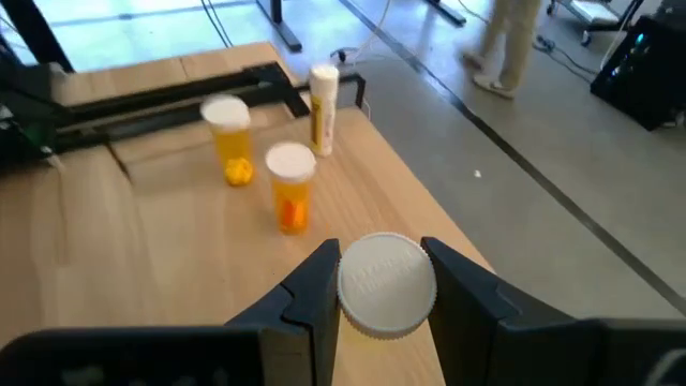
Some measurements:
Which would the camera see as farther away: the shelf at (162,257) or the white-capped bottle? the shelf
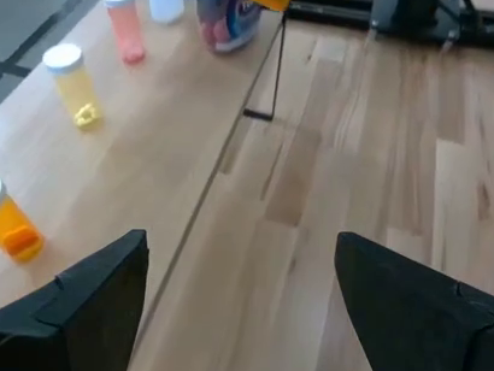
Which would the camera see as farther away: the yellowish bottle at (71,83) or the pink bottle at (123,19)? the pink bottle
